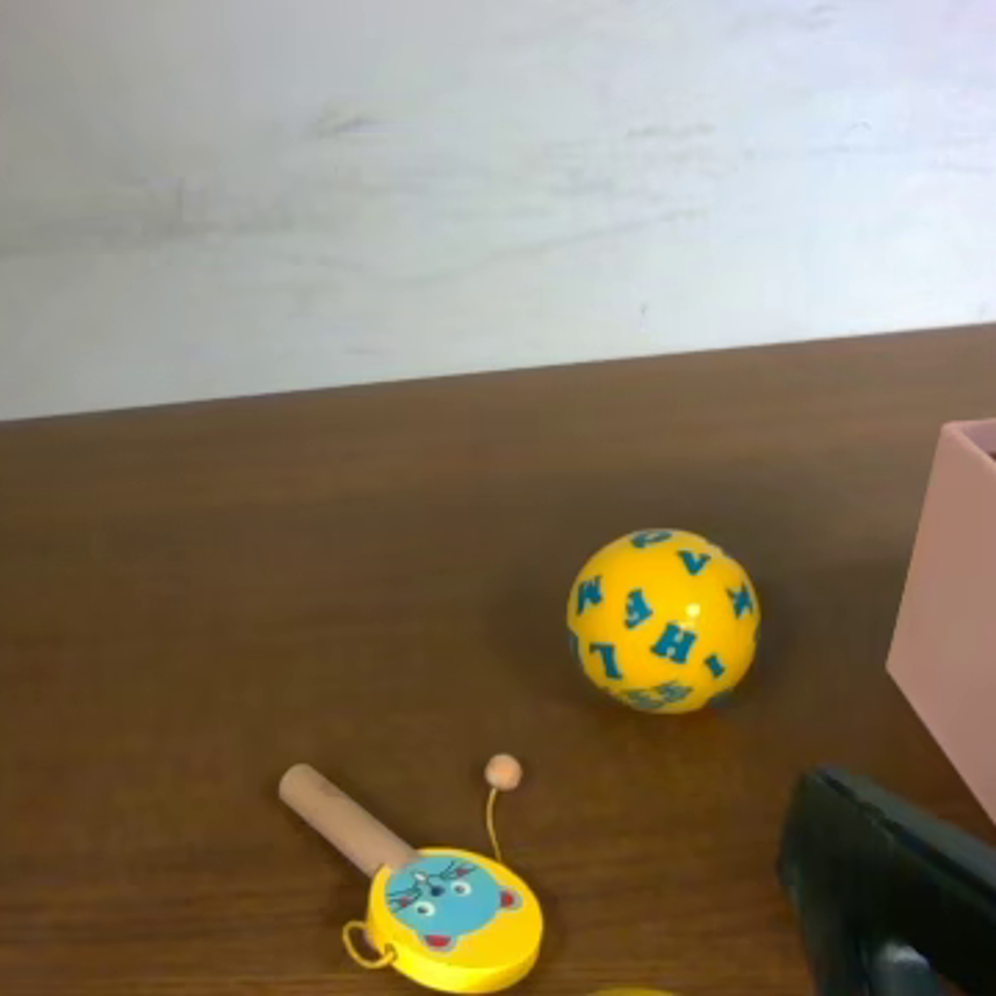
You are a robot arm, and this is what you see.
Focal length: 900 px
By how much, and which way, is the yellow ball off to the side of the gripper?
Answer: 10.2 centimeters to the right.
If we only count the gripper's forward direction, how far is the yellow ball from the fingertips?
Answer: 19.4 centimeters.
